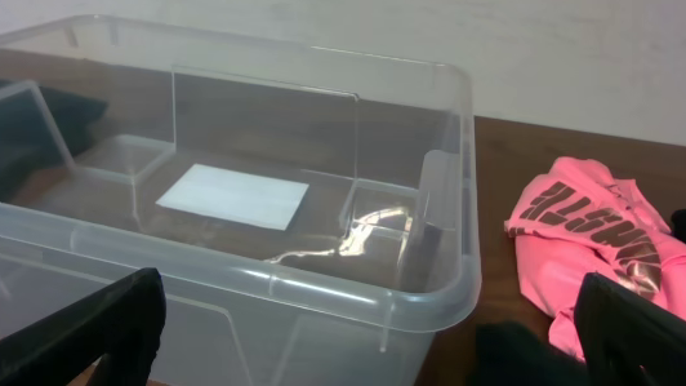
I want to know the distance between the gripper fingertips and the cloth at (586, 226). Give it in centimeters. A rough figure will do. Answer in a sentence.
Distance from the claw tips to the cloth at (586, 226) is estimated at 30 cm.
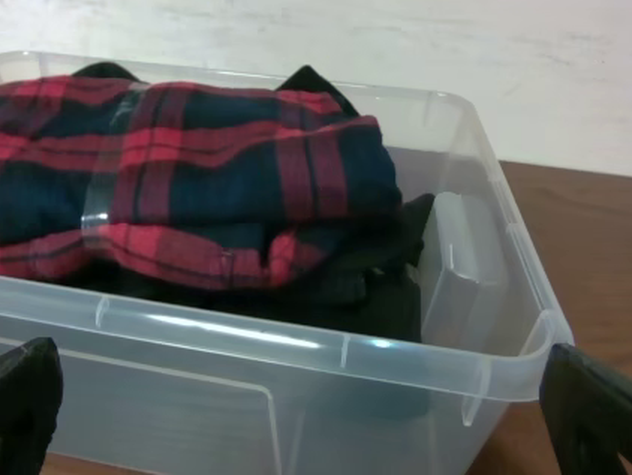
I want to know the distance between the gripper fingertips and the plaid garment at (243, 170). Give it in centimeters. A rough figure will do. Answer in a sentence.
Distance from the claw tips to the plaid garment is estimated at 14 cm.
